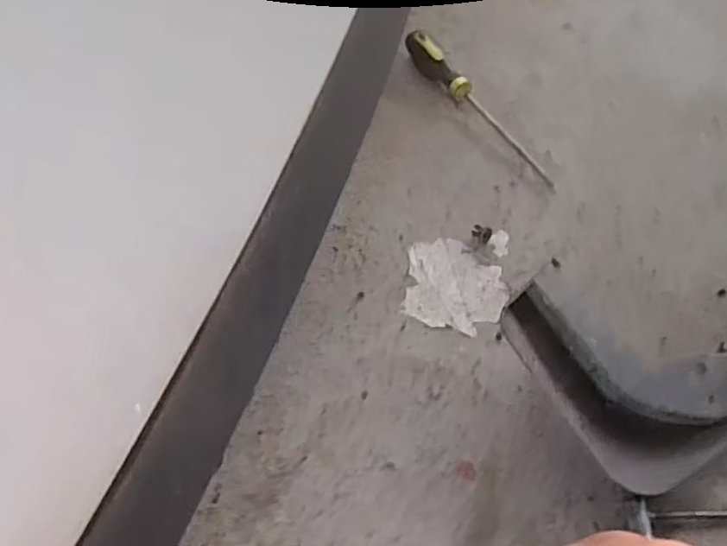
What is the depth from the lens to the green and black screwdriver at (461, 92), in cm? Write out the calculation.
Edge pixels: (414, 30), (550, 188)
Real span across the line of sight ~ 22.9 cm
Span in the image = sqrt((550 - 414)**2 + (188 - 30)**2) = 208 px
Focal length ~ 660 px
Distance = focal length * real span / span in the image = 660 * 22.9 / 208 = 72.7 cm
